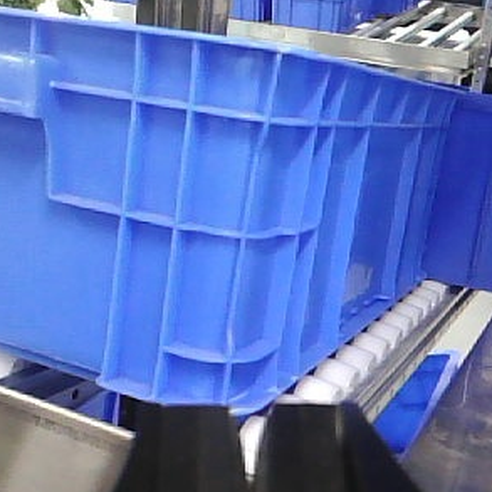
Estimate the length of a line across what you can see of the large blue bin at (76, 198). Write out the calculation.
True span ≈ 16.7 cm
Endpoints: (55, 364), (100, 22)
Span in pixels = sqrt((100 - 55)^2 + (364 - 22)^2) = 345 px
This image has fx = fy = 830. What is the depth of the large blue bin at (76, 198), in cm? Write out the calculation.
Distance from the camera = focal length * true span / span in pixels = 830 * 16.7 / 345 = 40.2 cm
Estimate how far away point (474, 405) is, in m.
0.407
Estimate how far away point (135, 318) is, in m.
0.388
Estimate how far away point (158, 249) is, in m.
0.377
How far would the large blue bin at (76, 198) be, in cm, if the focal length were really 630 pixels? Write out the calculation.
Distance from the camera = focal length * true span / span in pixels = 630 * 16.7 / 345 = 30.5 cm
